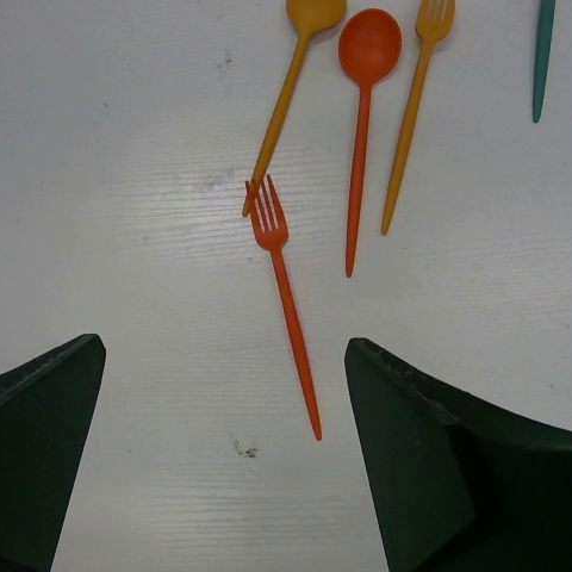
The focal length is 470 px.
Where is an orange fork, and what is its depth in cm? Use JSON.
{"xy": [415, 95], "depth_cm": 30.6}
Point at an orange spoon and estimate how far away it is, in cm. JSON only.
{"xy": [293, 84], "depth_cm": 31.9}
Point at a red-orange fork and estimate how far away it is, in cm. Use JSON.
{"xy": [284, 298], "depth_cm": 30.9}
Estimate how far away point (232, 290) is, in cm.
31.8
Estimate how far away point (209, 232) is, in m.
0.323
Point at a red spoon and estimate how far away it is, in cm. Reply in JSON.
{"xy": [368, 45], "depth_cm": 30.4}
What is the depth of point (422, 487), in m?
0.089
